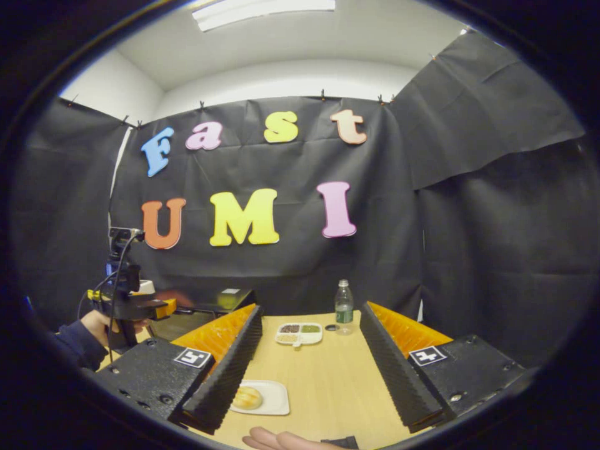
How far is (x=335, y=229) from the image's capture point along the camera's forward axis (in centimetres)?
93.5

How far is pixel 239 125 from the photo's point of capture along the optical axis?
1033mm

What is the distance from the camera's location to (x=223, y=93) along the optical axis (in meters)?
1.138

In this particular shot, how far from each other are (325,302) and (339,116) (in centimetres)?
118.6

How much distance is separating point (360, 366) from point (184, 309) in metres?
0.496

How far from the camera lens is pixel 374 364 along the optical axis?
14.69 inches

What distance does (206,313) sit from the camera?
1.406ft

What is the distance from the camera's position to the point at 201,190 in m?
0.964

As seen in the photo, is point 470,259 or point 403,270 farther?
point 403,270

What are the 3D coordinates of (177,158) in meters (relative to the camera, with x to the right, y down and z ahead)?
(-0.747, -0.459, 0.987)

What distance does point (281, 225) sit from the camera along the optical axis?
0.956 m

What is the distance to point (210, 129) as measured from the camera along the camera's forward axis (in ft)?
3.323

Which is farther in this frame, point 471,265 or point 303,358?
point 471,265

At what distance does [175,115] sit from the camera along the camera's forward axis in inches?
40.06

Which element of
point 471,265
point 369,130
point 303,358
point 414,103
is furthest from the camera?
point 369,130

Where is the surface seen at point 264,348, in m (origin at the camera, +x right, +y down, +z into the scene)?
(-0.116, 0.438, 0.512)

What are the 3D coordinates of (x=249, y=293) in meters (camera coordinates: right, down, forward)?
(-0.164, 0.249, 0.600)

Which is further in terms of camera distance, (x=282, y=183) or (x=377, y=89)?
(x=377, y=89)

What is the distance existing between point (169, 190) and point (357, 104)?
51.96 inches

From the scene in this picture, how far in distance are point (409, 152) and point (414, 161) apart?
3.34 inches

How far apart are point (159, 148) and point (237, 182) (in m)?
0.685

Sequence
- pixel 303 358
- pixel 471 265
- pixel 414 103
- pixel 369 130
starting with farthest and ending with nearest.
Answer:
1. pixel 369 130
2. pixel 414 103
3. pixel 471 265
4. pixel 303 358

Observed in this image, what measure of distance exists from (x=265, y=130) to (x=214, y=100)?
2.128 feet
